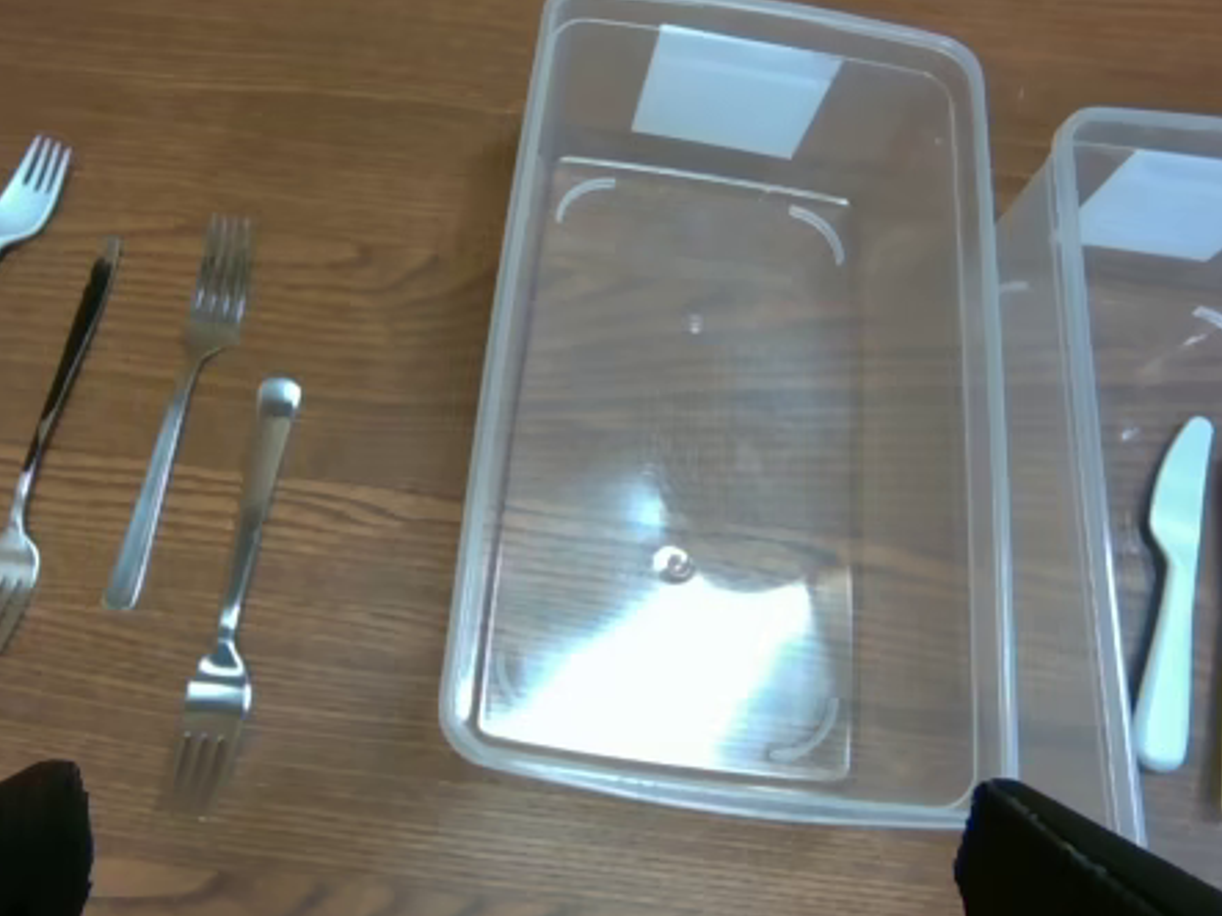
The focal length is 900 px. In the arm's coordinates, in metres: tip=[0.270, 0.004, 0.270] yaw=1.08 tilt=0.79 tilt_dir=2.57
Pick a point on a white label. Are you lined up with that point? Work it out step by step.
White label: at (732, 89)
Going straight down, the gripper lands at: (464, 801)
Gap right in the image ≈ 0.109 m
Gap up in the image ≈ 0.305 m
Image right, in the arm's axes = (cos(yaw), sin(yaw)) = (cos(1.08), sin(1.08)) = (0.471, 0.882)
Image up, in the arm's axes = (-sin(yaw), cos(yaw)) = (-0.882, 0.471)
Move = gap right × image right + gap up × image up = 0.109 × (0.471, 0.882) + 0.305 × (-0.882, 0.471) = (-0.218, 0.240) m
Goal = tip + move = (0.270, 0.004) + (-0.218, 0.240) = (0.052, 0.244) m
Distance to move = √((-0.218)² + 0.240²) = 0.324 m
Lined up (within 0.02 m)? 0.324 ≥ 0.02, so no
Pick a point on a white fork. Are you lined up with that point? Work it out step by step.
White fork: at (20, 211)
Going straight down, the gripper lands at: (464, 801)
Gap right in the image ≈ -0.218 m
Gap up in the image ≈ 0.260 m
Image right, in the arm's axes = (cos(yaw), sin(yaw)) = (cos(1.08), sin(1.08)) = (0.471, 0.882)
Image up, in the arm's axes = (-sin(yaw), cos(yaw)) = (-0.882, 0.471)
Move = gap right × image right + gap up × image up = -0.218 × (0.471, 0.882) + 0.260 × (-0.882, 0.471) = (-0.332, -0.070) m
Goal = tip + move = (0.270, 0.004) + (-0.332, -0.070) = (-0.062, -0.066) m
Distance to move = √((-0.332)² + (-0.070)²) = 0.339 m
Lined up (within 0.02 m)? 0.339 ≥ 0.02, so no
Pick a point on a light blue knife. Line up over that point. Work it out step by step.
Light blue knife: at (1179, 492)
Going straight down, the gripper lands at: (464, 801)
Gap right in the image ≈ 0.326 m
Gap up in the image ≈ 0.138 m
Image right, in the arm's axes = (cos(yaw), sin(yaw)) = (cos(1.08), sin(1.08)) = (0.471, 0.882)
Image up, in the arm's axes = (-sin(yaw), cos(yaw)) = (-0.882, 0.471)
Move = gap right × image right + gap up × image up = 0.326 × (0.471, 0.882) + 0.138 × (-0.882, 0.471) = (0.032, 0.353) m
Goal = tip + move = (0.270, 0.004) + (0.032, 0.353) = (0.302, 0.357) m
Distance to move = √(0.032² + 0.353²) = 0.354 m
Lined up to begin with (within 0.02 m)? 0.354 ≥ 0.02, so no
